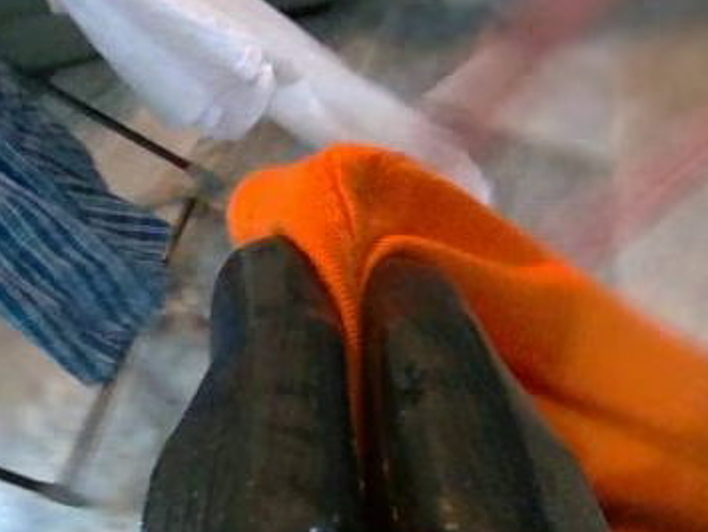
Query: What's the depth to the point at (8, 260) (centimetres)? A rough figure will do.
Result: Somewhere near 59 centimetres.
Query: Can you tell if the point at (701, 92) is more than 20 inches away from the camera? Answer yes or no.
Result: yes
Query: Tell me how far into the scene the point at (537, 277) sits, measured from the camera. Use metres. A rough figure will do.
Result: 0.11 metres.
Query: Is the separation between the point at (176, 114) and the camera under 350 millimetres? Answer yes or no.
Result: no
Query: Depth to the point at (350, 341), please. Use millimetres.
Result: I'd estimate 77 millimetres.
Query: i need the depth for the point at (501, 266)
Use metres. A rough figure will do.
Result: 0.11 metres.
